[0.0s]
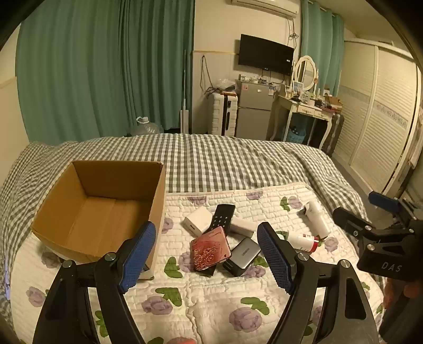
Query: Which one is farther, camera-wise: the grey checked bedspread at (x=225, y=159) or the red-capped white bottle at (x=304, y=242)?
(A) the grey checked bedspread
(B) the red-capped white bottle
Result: A
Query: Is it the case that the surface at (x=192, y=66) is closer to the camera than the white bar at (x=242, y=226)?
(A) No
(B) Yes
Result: A
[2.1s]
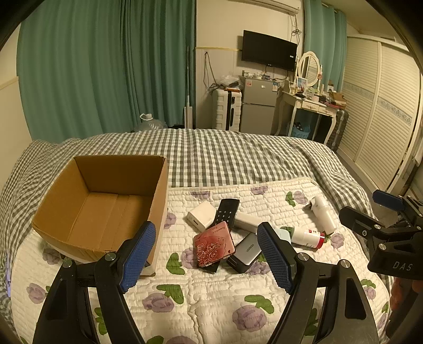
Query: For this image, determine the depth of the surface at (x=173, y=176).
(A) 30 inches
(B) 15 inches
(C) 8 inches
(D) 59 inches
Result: B
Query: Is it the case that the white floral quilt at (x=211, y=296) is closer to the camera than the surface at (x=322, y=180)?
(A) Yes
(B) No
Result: A
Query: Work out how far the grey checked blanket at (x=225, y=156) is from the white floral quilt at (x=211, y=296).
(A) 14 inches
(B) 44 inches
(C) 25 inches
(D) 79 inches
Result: A
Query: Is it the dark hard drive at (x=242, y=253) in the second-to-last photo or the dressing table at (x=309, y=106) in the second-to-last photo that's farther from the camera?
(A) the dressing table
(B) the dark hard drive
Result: A
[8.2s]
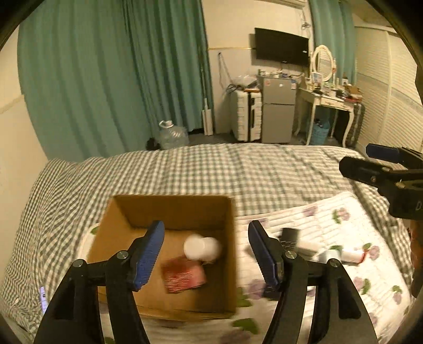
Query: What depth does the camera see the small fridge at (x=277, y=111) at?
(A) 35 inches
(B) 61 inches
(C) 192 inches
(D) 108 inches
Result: B
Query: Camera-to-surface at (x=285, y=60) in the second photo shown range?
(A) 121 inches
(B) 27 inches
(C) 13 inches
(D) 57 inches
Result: D
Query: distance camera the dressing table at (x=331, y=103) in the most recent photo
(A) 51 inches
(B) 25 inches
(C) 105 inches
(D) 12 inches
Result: A
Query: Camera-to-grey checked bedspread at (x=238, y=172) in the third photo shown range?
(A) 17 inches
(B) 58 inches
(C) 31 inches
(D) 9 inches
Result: A
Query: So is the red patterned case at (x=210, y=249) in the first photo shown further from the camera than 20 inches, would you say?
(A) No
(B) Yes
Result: A
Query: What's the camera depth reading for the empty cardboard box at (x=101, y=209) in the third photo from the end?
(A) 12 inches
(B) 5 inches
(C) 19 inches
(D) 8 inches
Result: A
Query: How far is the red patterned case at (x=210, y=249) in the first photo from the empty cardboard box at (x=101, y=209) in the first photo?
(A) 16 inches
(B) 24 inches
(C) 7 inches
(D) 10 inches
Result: D
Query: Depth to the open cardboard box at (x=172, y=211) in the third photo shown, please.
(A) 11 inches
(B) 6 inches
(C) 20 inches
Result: A
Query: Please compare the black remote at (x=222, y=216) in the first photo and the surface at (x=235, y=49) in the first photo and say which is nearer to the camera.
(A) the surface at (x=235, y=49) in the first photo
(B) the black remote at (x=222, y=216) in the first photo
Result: B
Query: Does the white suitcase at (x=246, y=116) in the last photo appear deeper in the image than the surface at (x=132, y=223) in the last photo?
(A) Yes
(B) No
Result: A
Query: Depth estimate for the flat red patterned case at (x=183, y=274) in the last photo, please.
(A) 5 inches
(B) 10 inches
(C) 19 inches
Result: B
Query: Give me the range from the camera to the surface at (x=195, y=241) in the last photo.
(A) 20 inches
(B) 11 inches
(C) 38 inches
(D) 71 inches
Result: B
